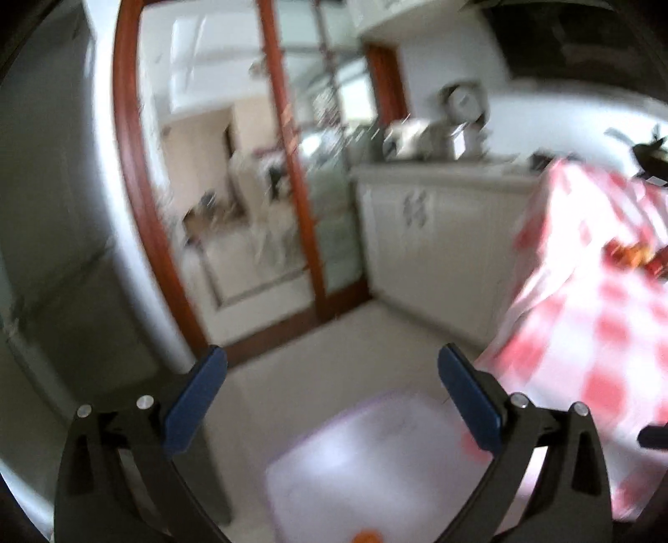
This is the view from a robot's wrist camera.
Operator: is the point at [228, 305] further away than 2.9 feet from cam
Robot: Yes
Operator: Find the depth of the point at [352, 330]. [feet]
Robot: 4.5 feet from the camera.
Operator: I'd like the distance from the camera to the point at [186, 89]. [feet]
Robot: The camera is 8.5 feet from the point at [186, 89].
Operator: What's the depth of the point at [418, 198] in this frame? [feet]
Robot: Around 3.1 feet.
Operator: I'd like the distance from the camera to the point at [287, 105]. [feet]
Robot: It's about 3.5 feet away.
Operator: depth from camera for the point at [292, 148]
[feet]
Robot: 3.8 feet, roughly.
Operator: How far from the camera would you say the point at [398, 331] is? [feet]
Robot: 4.3 feet, roughly.
